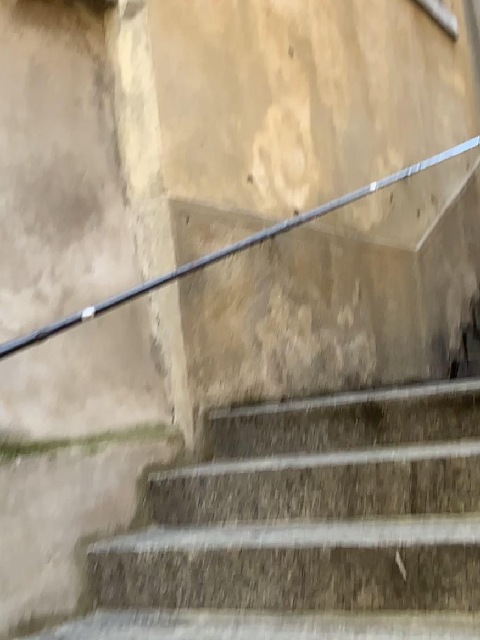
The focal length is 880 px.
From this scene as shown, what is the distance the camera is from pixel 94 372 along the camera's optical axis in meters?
2.63

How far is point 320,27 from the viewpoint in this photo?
14.4 ft

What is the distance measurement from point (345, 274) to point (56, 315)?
71.4 inches

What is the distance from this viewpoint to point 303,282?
3668 mm

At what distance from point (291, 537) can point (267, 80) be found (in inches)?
89.9

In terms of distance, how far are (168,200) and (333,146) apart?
1518mm

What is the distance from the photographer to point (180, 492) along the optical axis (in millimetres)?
2555

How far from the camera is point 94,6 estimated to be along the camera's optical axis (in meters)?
3.13

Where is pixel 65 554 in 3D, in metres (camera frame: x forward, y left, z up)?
(2.31, 0.46, -0.62)

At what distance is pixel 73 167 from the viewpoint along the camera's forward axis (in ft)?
9.39

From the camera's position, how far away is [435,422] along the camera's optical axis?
2.52 meters

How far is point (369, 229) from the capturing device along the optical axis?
440 cm

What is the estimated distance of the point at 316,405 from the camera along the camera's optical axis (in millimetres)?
2774

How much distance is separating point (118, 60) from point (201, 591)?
1.85 m

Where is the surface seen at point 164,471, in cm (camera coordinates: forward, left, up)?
(262, 23, -46)

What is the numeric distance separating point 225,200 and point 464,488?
5.04ft

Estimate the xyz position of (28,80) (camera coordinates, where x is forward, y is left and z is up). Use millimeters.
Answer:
(2781, 673, 761)
